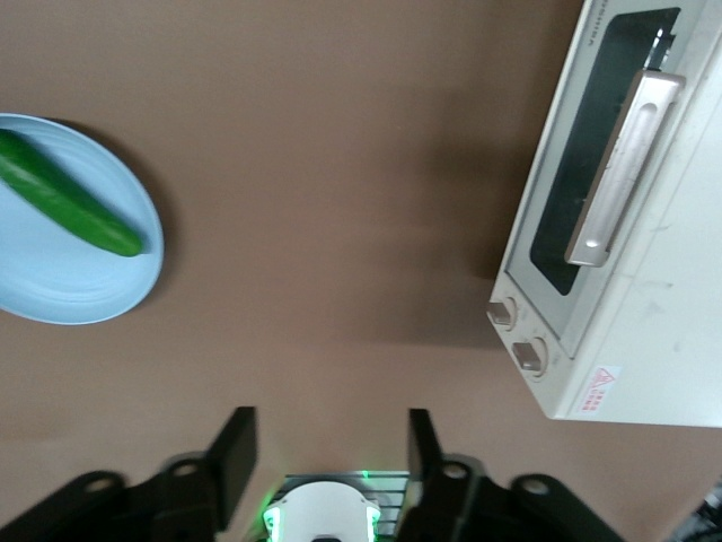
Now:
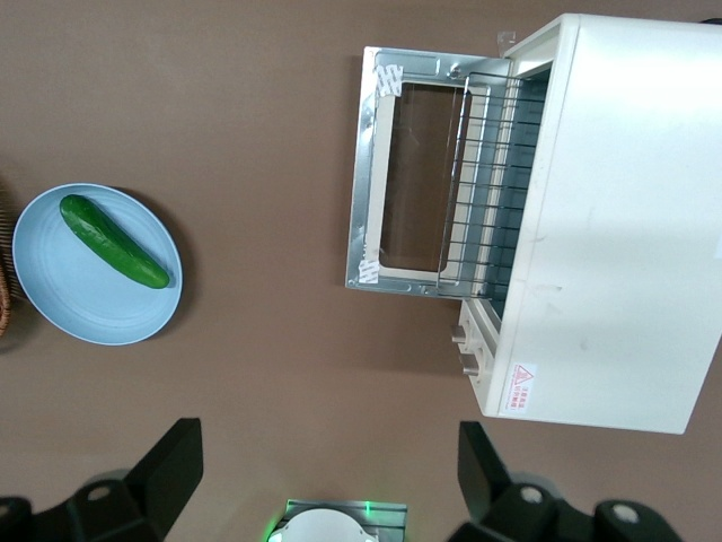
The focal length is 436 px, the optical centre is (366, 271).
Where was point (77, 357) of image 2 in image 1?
[23, 336]
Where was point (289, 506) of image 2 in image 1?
[286, 479]
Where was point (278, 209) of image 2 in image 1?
[285, 157]
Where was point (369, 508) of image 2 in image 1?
[368, 476]
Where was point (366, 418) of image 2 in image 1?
[374, 392]
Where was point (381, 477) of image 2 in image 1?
[386, 447]
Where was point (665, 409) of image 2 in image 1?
out of view
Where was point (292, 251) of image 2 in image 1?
[301, 210]
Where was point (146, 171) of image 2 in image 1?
[103, 99]
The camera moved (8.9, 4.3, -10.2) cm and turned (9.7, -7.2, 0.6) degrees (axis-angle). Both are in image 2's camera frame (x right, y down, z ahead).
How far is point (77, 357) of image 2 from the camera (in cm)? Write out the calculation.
Match in image 1: (23, 336)
Lens distortion: small
Corrected for the turn = (23, 336) rotated by (-9.7, 7.2, -0.6) degrees = (94, 408)
Parallax in y = 408 - 357 = 51 px
Pixels from centre = 408 - 271 = 137 px
Depth = (focal length · move down - pixels from centre · move ahead) / parallax = (436 · 4.3 - 137 · (-10.2)) / 51 = (1874.8 - (-1397.4)) / 51 = 3272.2 / 51 = 64.2 cm
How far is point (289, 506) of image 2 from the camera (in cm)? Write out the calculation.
Match in image 1: (286, 479)
Lens distortion: small
Corrected for the turn = (286, 479) rotated by (-9.7, 7.2, -0.6) degrees = (339, 575)
Parallax in y = 575 - 506 = 69 px
Pixels from centre = 575 - 271 = 304 px
Depth = (focal length · move down - pixels from centre · move ahead) / parallax = (436 · 4.3 - 304 · (-10.2)) / 69 = (1874.8 - (-3100.8)) / 69 = 4975.6 / 69 = 72.1 cm
